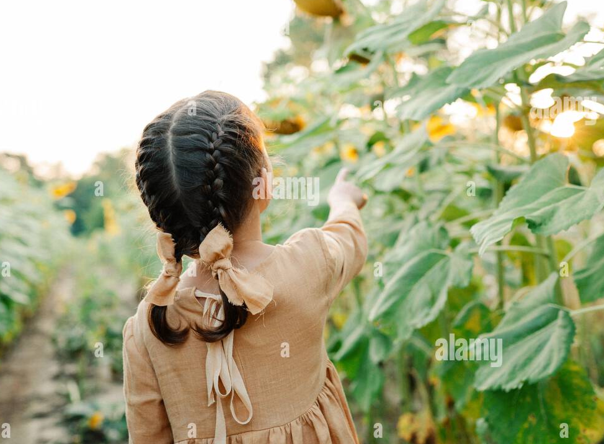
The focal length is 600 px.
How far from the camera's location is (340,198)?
1.34m

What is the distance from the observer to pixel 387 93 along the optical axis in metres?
1.71

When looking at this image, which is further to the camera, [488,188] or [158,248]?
[488,188]

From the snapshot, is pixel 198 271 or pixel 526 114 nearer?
pixel 198 271

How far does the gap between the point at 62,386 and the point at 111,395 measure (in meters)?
0.43

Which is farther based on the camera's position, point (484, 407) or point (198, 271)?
point (484, 407)

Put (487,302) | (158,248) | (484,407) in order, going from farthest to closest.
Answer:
1. (487,302)
2. (484,407)
3. (158,248)

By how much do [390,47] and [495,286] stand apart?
133cm

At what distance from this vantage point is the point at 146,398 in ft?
3.55

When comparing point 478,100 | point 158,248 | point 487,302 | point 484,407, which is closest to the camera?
point 158,248

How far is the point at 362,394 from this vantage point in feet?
5.84

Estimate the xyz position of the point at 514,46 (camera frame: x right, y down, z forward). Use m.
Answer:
(0.44, -0.36, 1.25)

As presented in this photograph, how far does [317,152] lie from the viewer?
9.38ft

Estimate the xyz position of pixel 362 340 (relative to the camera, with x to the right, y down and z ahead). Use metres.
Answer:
(0.19, 0.37, 1.85)

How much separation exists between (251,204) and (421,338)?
106 centimetres

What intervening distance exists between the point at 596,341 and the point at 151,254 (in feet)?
7.89

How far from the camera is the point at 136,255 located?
525 cm

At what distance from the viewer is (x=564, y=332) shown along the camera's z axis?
49.1 inches

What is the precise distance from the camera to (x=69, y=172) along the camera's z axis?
26.5ft

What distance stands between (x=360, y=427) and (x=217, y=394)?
185 cm

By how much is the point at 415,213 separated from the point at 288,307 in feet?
2.56

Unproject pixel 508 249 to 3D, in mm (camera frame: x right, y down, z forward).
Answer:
(500, 67, 1461)

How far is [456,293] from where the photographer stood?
74.0 inches
